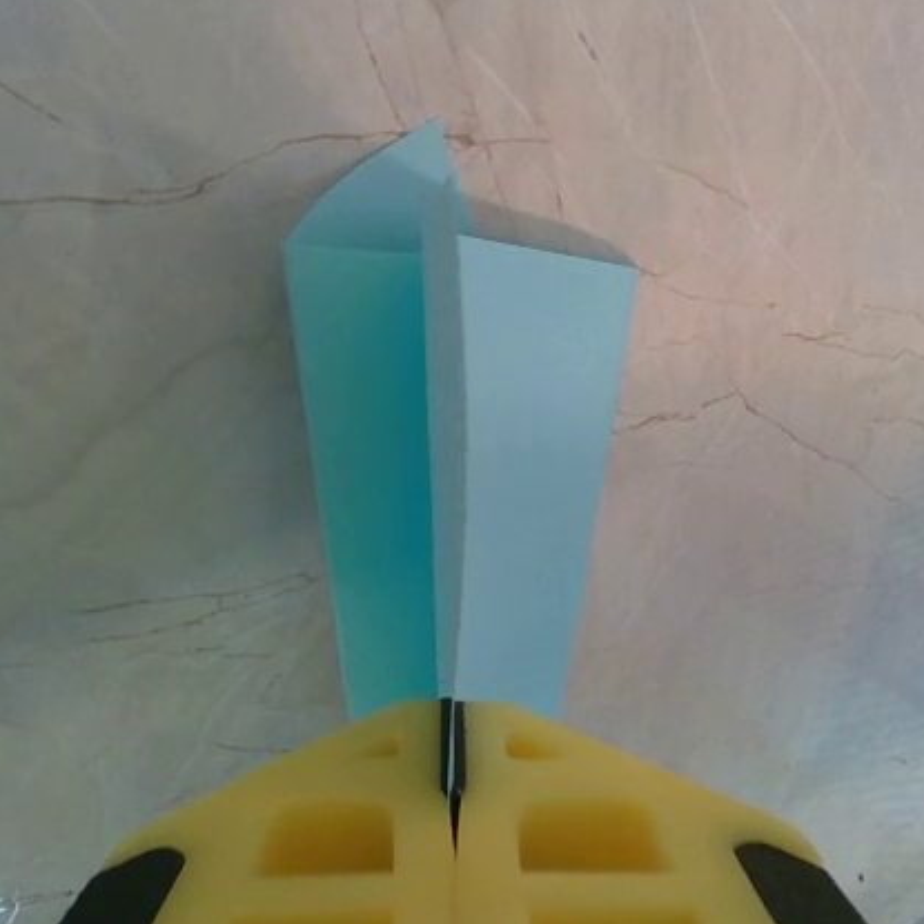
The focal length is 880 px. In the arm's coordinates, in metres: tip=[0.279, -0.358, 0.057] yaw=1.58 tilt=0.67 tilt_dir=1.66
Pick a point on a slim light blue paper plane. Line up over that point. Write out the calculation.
Slim light blue paper plane: at (457, 355)
Going straight down, the gripper lands at: (283, 591)
Offset right in the picture: about 0.025 m
Offset up in the picture: about 0.032 m
Picture right, in the arm's axes = (cos(yaw), sin(yaw)) = (cos(1.58), sin(1.58)) = (-0.009, 1.000)
Picture up, in the arm's axes = (-sin(yaw), cos(yaw)) = (-1.000, -0.009)
Move = offset right * picture right + offset up * picture up = 0.025 * (-0.009, 1.000) + 0.032 * (-1.000, -0.009) = (-0.032, 0.025) m
Goal = tip + move = (0.279, -0.358) + (-0.032, 0.025) = (0.247, -0.333) m
Length of the move = sqrt((-0.032)^2 + 0.025^2) = 0.041 m
Lined up before the move (within 0.02 m)? 0.041 >= 0.02, so no
